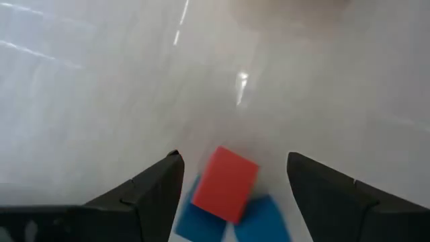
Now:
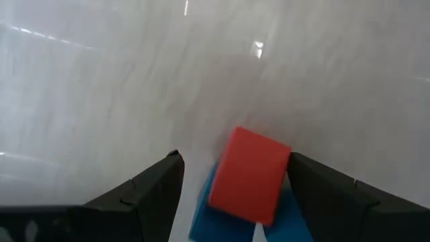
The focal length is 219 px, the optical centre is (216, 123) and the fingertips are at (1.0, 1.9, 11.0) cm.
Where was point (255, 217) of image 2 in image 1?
[228, 217]
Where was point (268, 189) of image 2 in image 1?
[240, 196]
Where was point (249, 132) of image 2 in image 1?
[229, 151]
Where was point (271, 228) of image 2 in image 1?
[238, 227]
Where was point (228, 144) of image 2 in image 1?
[211, 160]
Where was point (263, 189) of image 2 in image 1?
[235, 195]
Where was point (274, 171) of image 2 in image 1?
[246, 183]
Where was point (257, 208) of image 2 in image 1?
[230, 210]
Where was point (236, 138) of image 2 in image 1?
[219, 155]
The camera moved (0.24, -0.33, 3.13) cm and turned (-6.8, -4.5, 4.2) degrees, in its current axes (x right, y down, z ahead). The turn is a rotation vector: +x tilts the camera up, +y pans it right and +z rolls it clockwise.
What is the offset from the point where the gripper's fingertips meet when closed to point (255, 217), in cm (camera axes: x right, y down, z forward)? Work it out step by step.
In image 1: (228, 217)
Lens distortion: small
With the camera's turn undone = (228, 217) rotated by (6.8, 4.5, -4.2) degrees = (250, 187)
Shift in y = 187 − 217 = -30 px
Pixels from centre = 187 − 123 = 64 px
Depth = (focal length × move down − pixels from centre × move ahead) ÷ shift = (219 × (-0.33) − 64 × 3.13) ÷ (-30) = (-72.27 − 200.32) ÷ (-30) = -272.59 ÷ (-30) = 9.1 cm
Right of the camera = (x − centre x) × depth ÷ focal length = (255 − 216) × 9.1 ÷ 219 = 1.6 cm
Down from the camera = (y − centre y) × depth ÷ focal length = (217 − 123) × 9.1 ÷ 219 = 3.9 cm
From the fingertips = (right, down, depth) − fingertips = (1.6, 3.9, 9.1) − (1.0, 1.9, 11.0) = (0.6, 2.0, -1.9) cm
Between the fingers? maybe
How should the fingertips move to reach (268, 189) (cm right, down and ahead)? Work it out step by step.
In image 1: (240, 196)
Lens distortion: small
With the camera's turn undone = (240, 196) rotated by (6.8, 4.5, -4.2) degrees = (261, 166)
Shift in y = 166 − 189 = -23 px
Pixels from centre = 166 − 123 = 43 px
Depth = (focal length × move down − pixels from centre × move ahead) ÷ shift = (219 × (-0.33) − 43 × 3.13) ÷ (-23) = (-72.27 − 134.59) ÷ (-23) = -206.86 ÷ (-23) = 9.0 cm
Right of the camera = (x − centre x) × depth ÷ focal length = (268 − 216) × 9.0 ÷ 219 = 2.1 cm
Down from the camera = (y − centre y) × depth ÷ focal length = (189 − 123) × 9.0 ÷ 219 = 2.7 cm
From the fingertips = (right, down, depth) − fingertips = (2.1, 2.7, 9.0) − (1.0, 1.9, 11.0) = (1.1, 0.8, -2.0) cm
Between the fingers? yes
